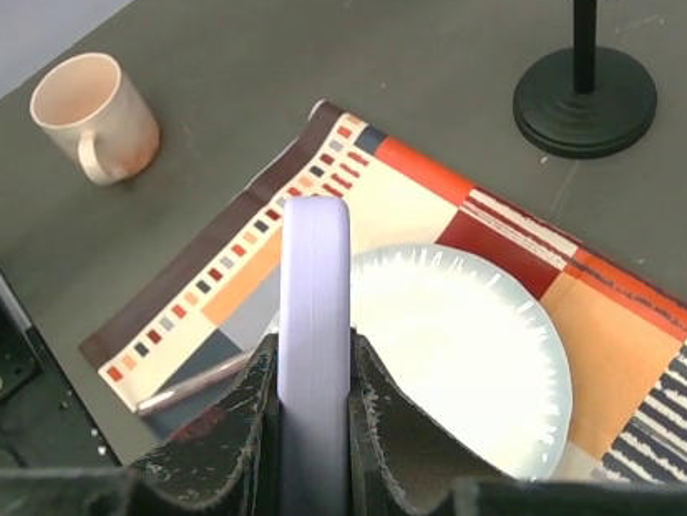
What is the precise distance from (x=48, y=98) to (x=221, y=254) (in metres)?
0.217

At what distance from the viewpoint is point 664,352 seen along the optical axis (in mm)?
422

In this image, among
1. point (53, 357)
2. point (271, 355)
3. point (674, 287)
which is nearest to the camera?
point (271, 355)

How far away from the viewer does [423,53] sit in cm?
61.5

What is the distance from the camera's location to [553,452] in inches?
14.96

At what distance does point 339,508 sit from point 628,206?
45.0 cm

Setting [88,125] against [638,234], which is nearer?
[638,234]

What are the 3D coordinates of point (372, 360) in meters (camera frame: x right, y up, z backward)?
(0.006, -0.020, -0.125)

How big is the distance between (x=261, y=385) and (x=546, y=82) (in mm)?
501

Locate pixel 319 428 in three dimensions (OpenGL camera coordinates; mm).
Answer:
(-4, -27, -104)

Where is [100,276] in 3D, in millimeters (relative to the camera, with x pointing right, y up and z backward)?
(-214, -16, -570)

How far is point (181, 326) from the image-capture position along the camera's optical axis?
52.4 cm

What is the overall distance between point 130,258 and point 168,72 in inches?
8.95

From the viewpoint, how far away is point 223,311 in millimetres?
523

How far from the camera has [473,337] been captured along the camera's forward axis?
0.444 meters

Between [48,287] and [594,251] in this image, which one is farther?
[48,287]

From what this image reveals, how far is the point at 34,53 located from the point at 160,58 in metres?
0.198

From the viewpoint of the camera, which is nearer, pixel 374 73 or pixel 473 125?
pixel 473 125

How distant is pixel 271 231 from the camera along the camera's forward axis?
550mm

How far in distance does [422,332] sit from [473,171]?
6.06 inches

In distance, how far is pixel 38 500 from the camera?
0.109 feet

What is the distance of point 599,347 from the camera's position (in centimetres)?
43.5

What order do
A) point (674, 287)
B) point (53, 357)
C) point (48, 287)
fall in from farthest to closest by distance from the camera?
1. point (48, 287)
2. point (53, 357)
3. point (674, 287)
